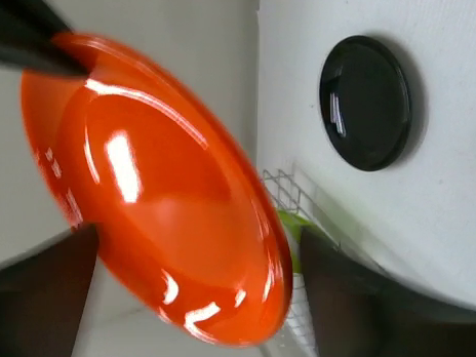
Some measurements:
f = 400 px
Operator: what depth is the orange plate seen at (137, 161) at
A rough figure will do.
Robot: 188 millimeters.
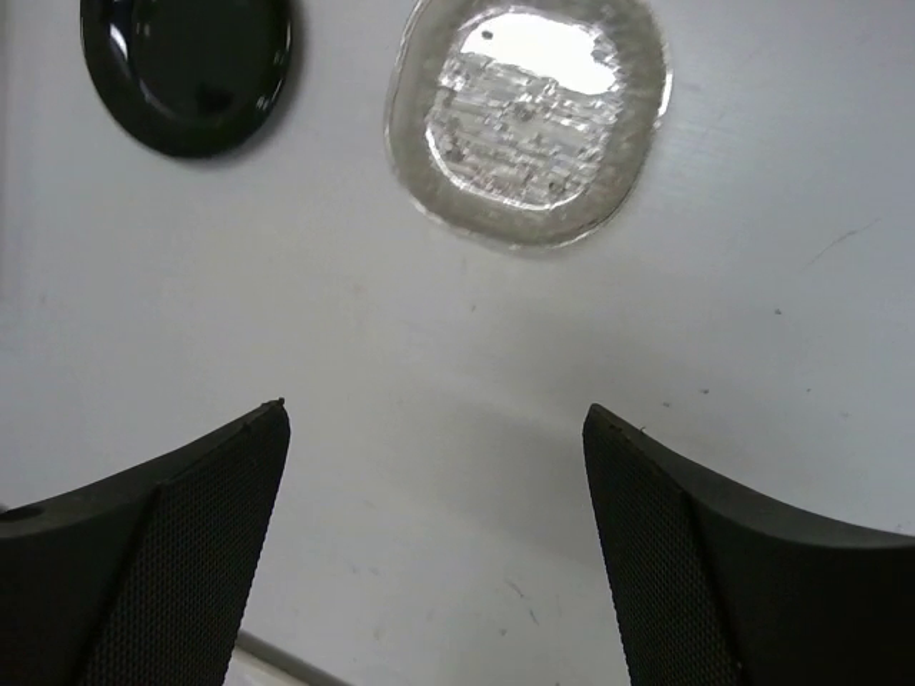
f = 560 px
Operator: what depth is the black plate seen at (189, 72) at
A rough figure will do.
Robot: 353 millimeters.
